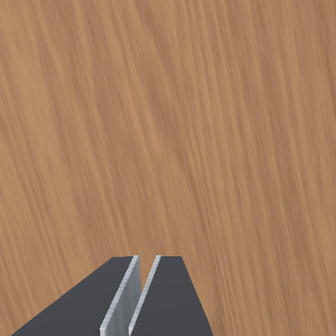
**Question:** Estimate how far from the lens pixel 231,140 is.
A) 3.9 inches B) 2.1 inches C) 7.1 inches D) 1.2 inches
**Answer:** C

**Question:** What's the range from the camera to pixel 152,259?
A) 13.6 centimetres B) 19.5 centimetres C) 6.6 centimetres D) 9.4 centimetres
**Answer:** B

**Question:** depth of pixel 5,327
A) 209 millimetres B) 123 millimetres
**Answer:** A

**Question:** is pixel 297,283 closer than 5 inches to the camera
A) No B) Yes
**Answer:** A

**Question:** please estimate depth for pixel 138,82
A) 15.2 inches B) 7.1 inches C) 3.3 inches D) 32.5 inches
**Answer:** B

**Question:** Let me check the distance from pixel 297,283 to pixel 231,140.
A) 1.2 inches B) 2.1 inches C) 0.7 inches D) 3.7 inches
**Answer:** B

